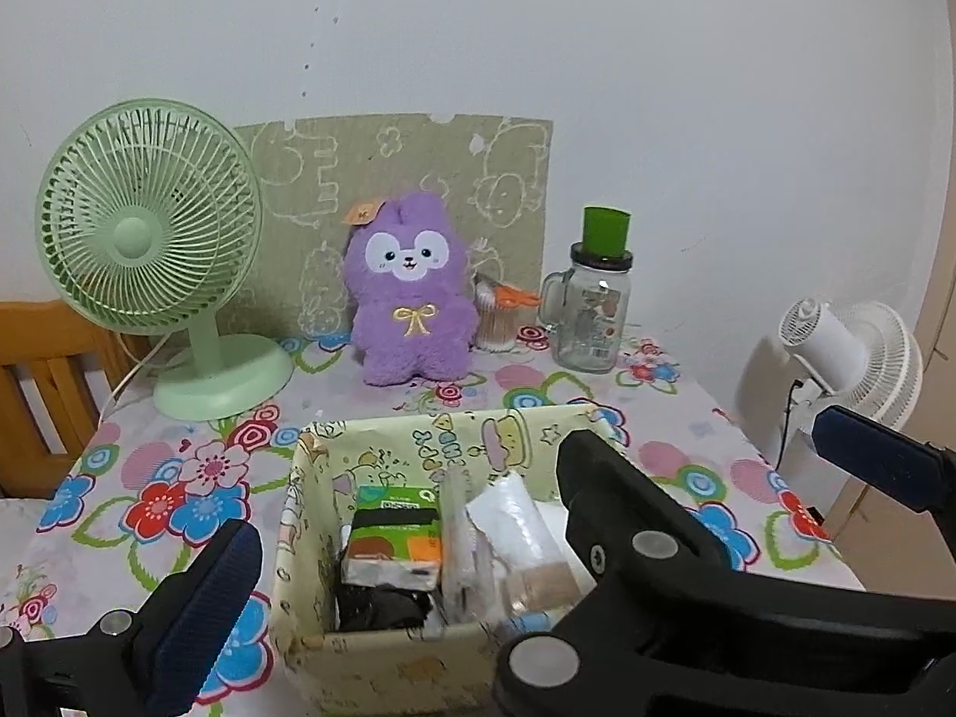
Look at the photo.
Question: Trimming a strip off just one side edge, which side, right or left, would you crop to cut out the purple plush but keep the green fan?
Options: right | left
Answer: right

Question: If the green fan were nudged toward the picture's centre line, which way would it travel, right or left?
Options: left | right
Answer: right

